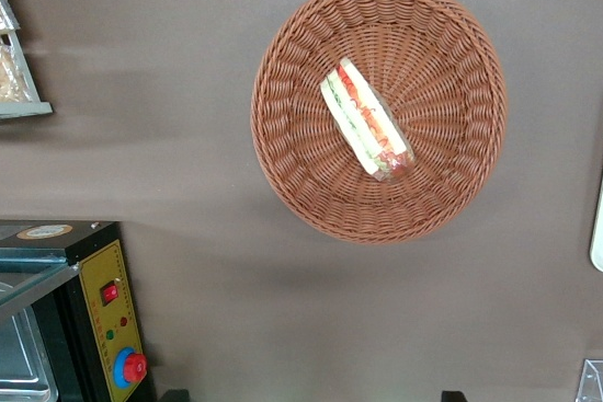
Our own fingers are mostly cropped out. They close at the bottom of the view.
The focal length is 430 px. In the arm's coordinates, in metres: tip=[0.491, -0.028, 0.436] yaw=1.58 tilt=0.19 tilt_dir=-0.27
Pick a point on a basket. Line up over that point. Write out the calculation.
Basket: at (446, 180)
Spot straight below the gripper: (356, 190)
Gap right in the picture ≈ 0.117 m
Gap up in the picture ≈ 0.015 m
Picture right, in the arm's axes = (cos(yaw), sin(yaw)) = (cos(1.58), sin(1.58)) = (-0.009, 1.000)
Picture up, in the arm's axes = (-sin(yaw), cos(yaw)) = (-1.000, -0.009)
Move = gap right * picture right + gap up * picture up = 0.117 * (-0.009, 1.000) + 0.015 * (-1.000, -0.009) = (-0.016, 0.117) m
Goal = tip + move = (0.491, -0.028) + (-0.016, 0.117) = (0.475, 0.089) m
Distance to move = sqrt((-0.016)^2 + 0.117^2) = 0.118 m
Already lined up (within 0.02 m)? 0.118 >= 0.02, so no
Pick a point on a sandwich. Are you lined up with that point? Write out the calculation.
Sandwich: at (366, 121)
Spot straight below the gripper: (356, 190)
Gap right in the picture ≈ 0.015 m
Gap up in the picture ≈ 0.091 m
Picture right, in the arm's axes = (cos(yaw), sin(yaw)) = (cos(1.58), sin(1.58)) = (-0.009, 1.000)
Picture up, in the arm's axes = (-sin(yaw), cos(yaw)) = (-1.000, -0.009)
Move = gap right * picture right + gap up * picture up = 0.015 * (-0.009, 1.000) + 0.091 * (-1.000, -0.009) = (-0.091, 0.014) m
Goal = tip + move = (0.491, -0.028) + (-0.091, 0.014) = (0.400, -0.014) m
Distance to move = sqrt((-0.091)^2 + 0.014^2) = 0.092 m
Lined up (within 0.02 m)? 0.092 >= 0.02, so no
